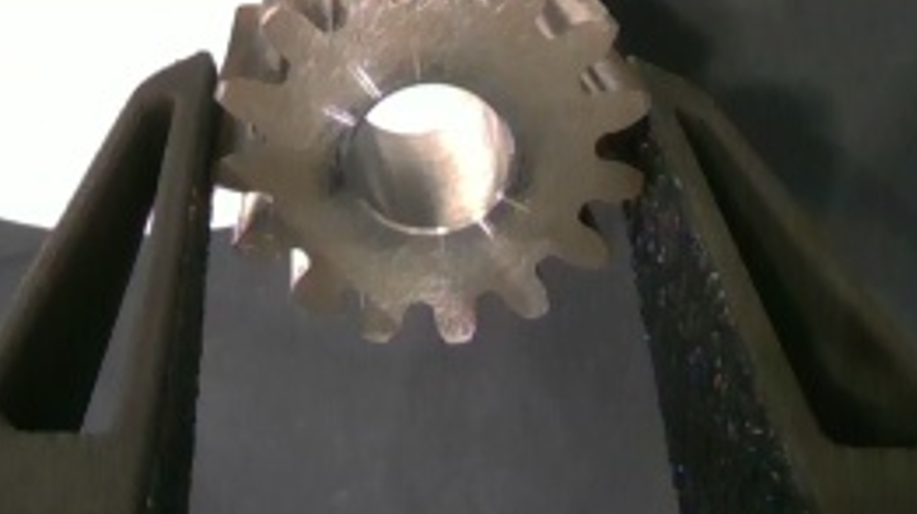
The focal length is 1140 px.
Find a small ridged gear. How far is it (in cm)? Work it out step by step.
Pixel: (439, 8)
Edges: (232, 117), (642, 117)
Size in the image = 642 - 232 = 410 px
Physical size ≈ 3.8 cm
Distance = focal length · physical size / size in the image = 1140 · 3.8 / 410 = 10.6 cm
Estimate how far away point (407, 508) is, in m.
0.197
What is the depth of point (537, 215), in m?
0.110
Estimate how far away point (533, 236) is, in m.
0.111
